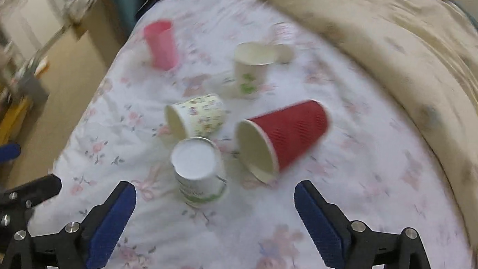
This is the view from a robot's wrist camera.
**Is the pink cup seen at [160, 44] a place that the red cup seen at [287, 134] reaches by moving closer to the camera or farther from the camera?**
farther

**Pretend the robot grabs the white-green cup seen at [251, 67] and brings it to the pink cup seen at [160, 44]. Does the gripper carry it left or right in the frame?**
left

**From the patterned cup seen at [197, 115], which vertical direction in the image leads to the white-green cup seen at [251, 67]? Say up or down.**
up

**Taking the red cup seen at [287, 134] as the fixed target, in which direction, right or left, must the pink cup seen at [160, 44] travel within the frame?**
right

